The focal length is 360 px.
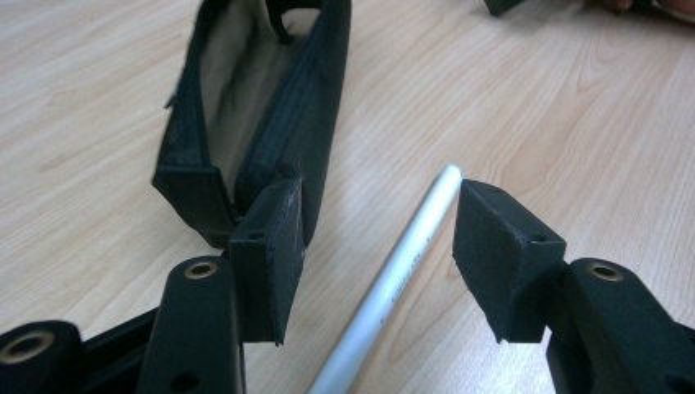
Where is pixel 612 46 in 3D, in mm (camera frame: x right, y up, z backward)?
(219, 125, -293)

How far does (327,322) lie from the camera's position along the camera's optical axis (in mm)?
166

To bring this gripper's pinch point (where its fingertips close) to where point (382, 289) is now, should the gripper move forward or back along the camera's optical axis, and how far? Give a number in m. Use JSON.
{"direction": "forward", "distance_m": 0.052}

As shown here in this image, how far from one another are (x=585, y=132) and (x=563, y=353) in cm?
21.7

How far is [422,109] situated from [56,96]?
0.26 metres

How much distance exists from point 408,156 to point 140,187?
0.16 meters

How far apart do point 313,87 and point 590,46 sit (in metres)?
0.27

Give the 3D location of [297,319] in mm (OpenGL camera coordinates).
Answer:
(-23, -57, -166)

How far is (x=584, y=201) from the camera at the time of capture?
0.20 meters

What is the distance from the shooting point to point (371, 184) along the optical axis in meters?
0.21

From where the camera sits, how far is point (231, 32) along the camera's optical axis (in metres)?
0.21

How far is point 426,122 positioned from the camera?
0.24 metres

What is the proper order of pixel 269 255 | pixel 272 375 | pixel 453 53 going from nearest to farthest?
1. pixel 269 255
2. pixel 272 375
3. pixel 453 53

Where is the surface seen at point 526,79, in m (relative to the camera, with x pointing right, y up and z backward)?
(0.135, 0.089, -0.267)

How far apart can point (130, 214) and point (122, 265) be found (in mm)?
31

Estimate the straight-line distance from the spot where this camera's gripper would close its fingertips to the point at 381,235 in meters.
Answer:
0.08

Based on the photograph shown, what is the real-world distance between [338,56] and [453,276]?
0.409 ft

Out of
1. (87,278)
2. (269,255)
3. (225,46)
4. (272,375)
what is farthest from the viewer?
(225,46)

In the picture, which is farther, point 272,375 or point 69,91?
point 69,91

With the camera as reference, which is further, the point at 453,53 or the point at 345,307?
the point at 453,53

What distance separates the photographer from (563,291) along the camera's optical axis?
0.239 feet

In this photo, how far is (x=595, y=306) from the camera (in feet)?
0.20

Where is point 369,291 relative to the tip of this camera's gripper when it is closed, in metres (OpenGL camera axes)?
(0.001, -0.038, -0.060)

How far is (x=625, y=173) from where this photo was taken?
217mm

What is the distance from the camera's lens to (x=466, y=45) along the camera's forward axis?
292 mm

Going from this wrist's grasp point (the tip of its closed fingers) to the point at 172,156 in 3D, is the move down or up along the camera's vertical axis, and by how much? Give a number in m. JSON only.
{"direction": "up", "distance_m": 0.023}

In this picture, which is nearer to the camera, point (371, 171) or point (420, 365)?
point (420, 365)
